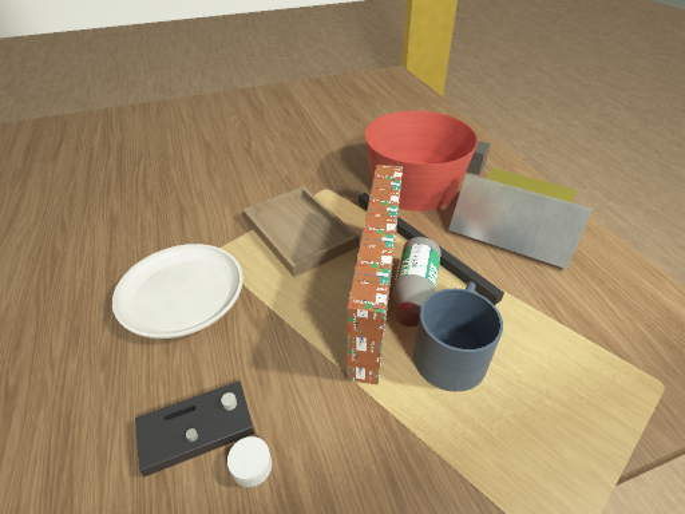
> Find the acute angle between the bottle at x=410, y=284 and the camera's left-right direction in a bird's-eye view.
75°
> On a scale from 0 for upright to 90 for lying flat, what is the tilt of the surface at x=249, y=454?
90°
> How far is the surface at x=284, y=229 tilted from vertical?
90°
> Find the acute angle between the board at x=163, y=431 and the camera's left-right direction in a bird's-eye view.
23°
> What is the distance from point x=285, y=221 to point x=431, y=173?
24 centimetres
